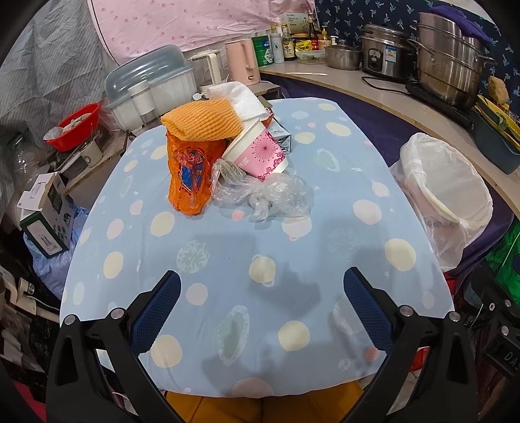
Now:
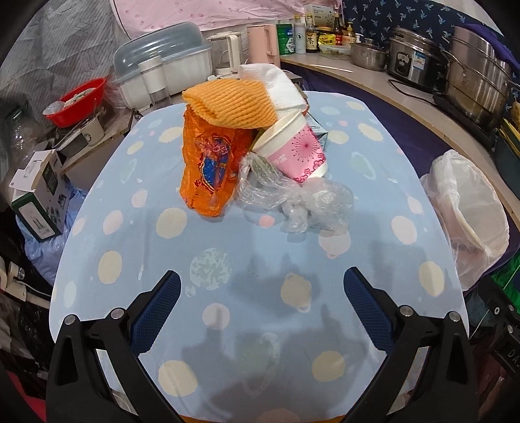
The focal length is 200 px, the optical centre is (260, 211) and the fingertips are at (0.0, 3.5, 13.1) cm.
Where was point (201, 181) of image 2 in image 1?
[182, 185]
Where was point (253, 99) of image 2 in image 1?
[217, 115]
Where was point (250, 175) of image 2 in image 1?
[221, 178]
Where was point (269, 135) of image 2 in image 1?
[233, 143]
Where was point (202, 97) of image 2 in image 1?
[174, 120]
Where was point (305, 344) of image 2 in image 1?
[271, 315]
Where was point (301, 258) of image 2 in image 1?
[266, 242]
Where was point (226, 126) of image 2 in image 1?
[196, 140]
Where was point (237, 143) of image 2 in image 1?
[212, 152]
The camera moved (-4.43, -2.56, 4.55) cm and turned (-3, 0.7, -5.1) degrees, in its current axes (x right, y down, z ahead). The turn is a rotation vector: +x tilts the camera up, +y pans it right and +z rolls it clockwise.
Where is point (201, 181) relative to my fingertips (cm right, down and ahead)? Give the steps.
In image 1: (182, 185)
Lens distortion: too large to triangulate
Depth by eye ~ 21.9 cm
Right of the camera ~ -6.7 cm
Down from the camera ~ -3.4 cm
Offset = (right, down, depth) - fingertips = (-6.7, -3.4, 21.9) - (0.0, 3.5, 13.1) = (-6.7, -6.9, 8.8) cm
Between the fingers? no
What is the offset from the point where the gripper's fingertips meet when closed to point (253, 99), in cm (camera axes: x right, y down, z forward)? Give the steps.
In image 1: (217, 115)
Lens distortion: too large to triangulate
Depth by eye ~ 20.4 cm
Right of the camera ~ -0.8 cm
Down from the camera ~ -12.9 cm
Offset = (right, down, depth) - fingertips = (-0.8, -12.9, 20.4) - (0.0, 3.5, 13.1) = (-0.8, -16.4, 7.3) cm
Between the fingers? no
